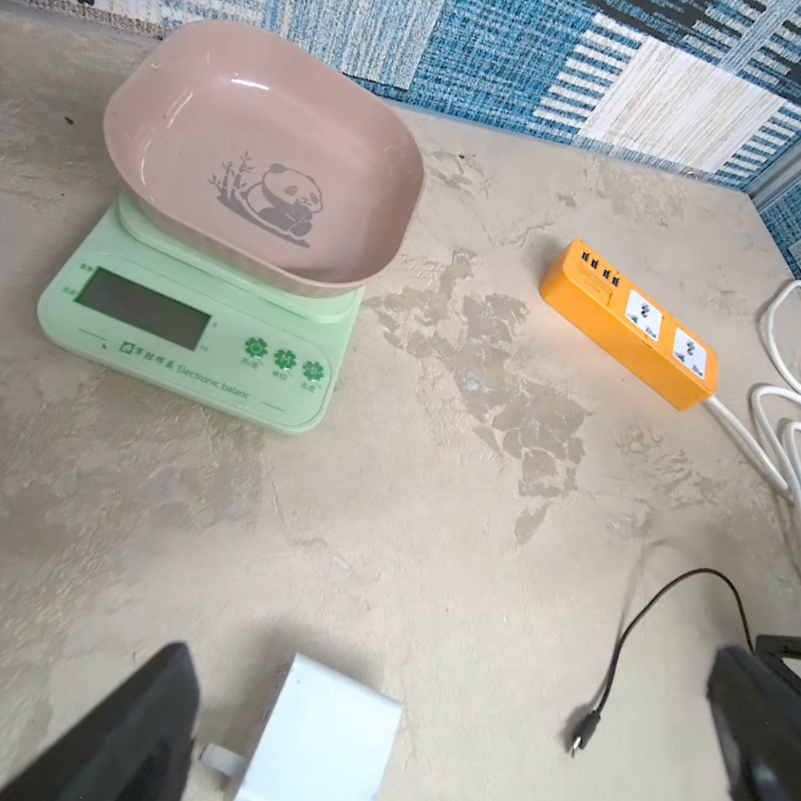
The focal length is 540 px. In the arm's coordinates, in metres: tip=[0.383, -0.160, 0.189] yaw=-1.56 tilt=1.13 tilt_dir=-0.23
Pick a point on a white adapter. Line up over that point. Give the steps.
White adapter: pixel (316, 752)
Where the gripper would land: (284, 720)
Gap right in the picture ≈ 0.014 m
Gap up in the picture ≈ -0.009 m
Picture right, in the arm's axes = (cos(yaw), sin(yaw)) = (cos(-1.56), sin(-1.56)) = (0.011, -1.000)
Picture up, in the arm's axes = (-sin(yaw), cos(yaw)) = (1.000, 0.011)
Move = gap right × picture right + gap up × picture up = 0.014 × (0.011, -1.000) + (-0.009) × (1.000, 0.011) = (-0.009, -0.014) m
Target = tip + move = (0.383, -0.160) + (-0.009, -0.014) = (0.374, -0.174) m
Distance to move = √((-0.009)² + (-0.014)²) = 0.017 m
Lined up already (within 0.02 m)? 0.017 < 0.02, so yes
